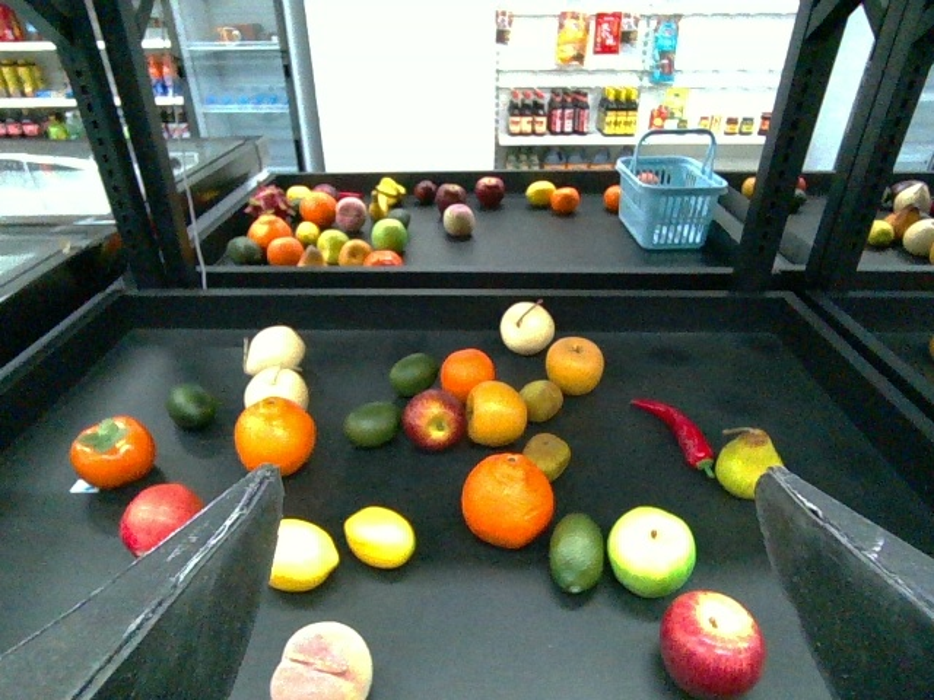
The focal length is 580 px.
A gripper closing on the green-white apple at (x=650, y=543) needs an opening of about 3.2 inches.
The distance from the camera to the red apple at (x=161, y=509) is 22.7 inches.
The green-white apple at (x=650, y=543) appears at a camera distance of 21.5 inches.
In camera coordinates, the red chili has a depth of 27.9 inches.
